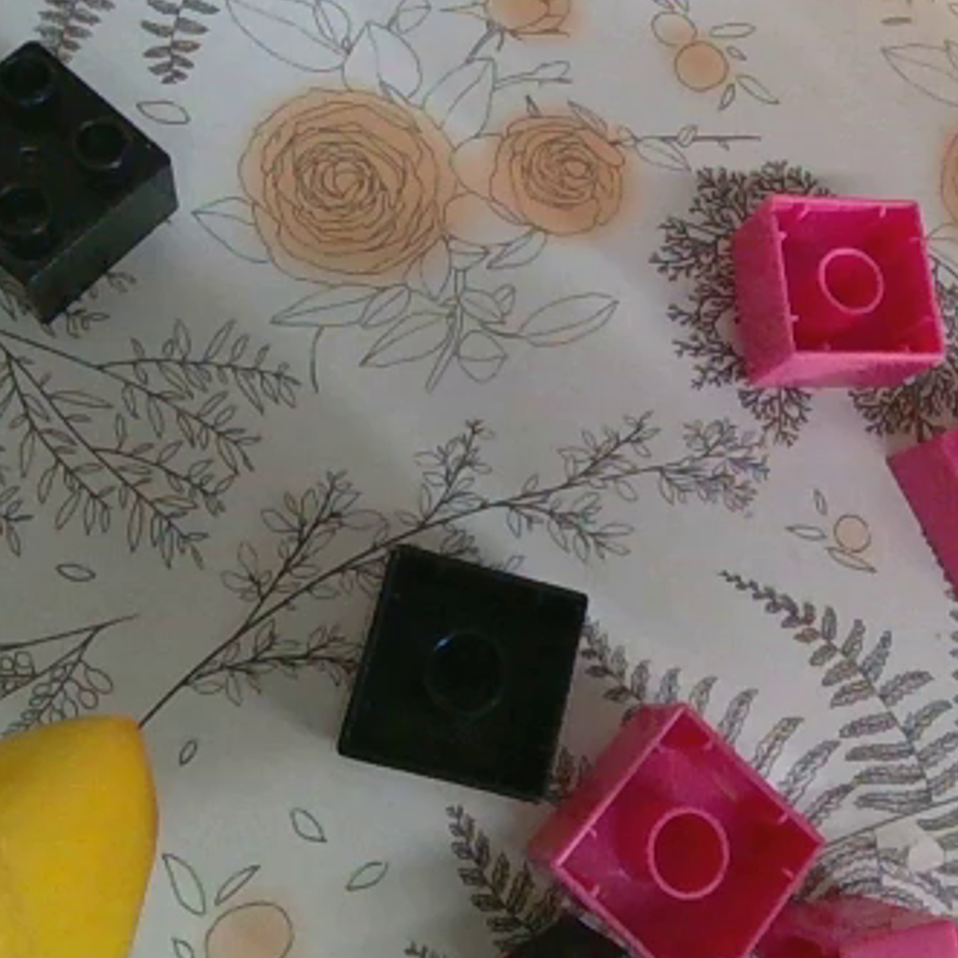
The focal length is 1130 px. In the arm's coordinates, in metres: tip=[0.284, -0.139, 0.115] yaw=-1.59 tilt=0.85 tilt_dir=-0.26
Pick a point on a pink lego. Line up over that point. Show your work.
Pink lego: at (678, 849)
Going straight down, the gripper lands at: (440, 773)
Gap right in the picture ≈ 0.038 m
Gap up in the picture ≈ -0.011 m
Picture right, in the arm's axes = (cos(yaw), sin(yaw)) = (cos(-1.59), sin(-1.59)) = (-0.019, -1.000)
Picture up, in the arm's axes = (-sin(yaw), cos(yaw)) = (1.000, -0.019)
Move = gap right × picture right + gap up × picture up = 0.038 × (-0.019, -1.000) + (-0.011) × (1.000, -0.019) = (-0.012, -0.038) m
Goal = tip + move = (0.284, -0.139) + (-0.012, -0.038) = (0.272, -0.177) m
Length of the move = √((-0.012)² + (-0.038)²) = 0.040 m
Already lined up (within 0.02 m)? 0.040 ≥ 0.02, so no
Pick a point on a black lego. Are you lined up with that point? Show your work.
Black lego: at (461, 670)
Going straight down, the gripper lands at: (440, 773)
Gap right in the picture ≈ 0.003 m
Gap up in the picture ≈ 0.015 m
Picture right, in the arm's axes = (cos(yaw), sin(yaw)) = (cos(-1.59), sin(-1.59)) = (-0.019, -1.000)
Picture up, in the arm's axes = (-sin(yaw), cos(yaw)) = (1.000, -0.019)
Move = gap right × picture right + gap up × picture up = 0.003 × (-0.019, -1.000) + 0.015 × (1.000, -0.019) = (0.015, -0.003) m
Goal = tip + move = (0.284, -0.139) + (0.015, -0.003) = (0.299, -0.142) m
Length of the move = √(0.015² + (-0.003)²) = 0.015 m
Lined up (within 0.02 m)? 0.015 < 0.02, so yes
